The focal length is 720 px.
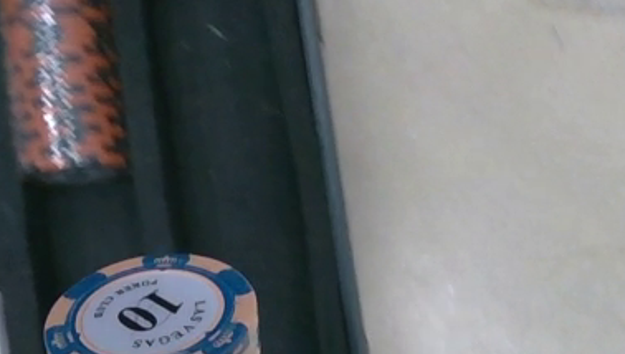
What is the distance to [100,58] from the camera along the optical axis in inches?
9.14

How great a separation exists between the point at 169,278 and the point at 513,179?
18.2cm

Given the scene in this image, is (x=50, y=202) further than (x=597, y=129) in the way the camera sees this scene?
No

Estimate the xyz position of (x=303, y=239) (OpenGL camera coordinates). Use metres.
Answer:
(-0.004, -0.022, -0.256)

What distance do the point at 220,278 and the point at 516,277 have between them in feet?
0.57

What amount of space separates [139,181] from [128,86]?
1.28 inches

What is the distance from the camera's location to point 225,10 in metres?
0.26

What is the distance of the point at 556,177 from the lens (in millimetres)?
287

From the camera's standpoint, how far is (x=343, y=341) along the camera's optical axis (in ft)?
0.77

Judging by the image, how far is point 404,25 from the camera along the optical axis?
29.2cm

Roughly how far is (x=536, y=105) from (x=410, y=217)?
0.06m

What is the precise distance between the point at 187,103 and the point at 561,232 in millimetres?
146

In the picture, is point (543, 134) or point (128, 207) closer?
point (128, 207)

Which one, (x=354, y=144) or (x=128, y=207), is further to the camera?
(x=354, y=144)

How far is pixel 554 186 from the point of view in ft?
0.94

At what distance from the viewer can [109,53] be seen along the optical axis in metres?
0.24

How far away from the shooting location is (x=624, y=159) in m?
0.29

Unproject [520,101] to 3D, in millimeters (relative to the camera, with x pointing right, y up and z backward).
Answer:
(76, 28, -289)

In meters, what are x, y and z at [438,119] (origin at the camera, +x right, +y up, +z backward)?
(0.046, 0.021, -0.289)

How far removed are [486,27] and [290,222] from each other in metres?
0.11

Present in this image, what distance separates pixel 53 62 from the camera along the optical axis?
0.22 m
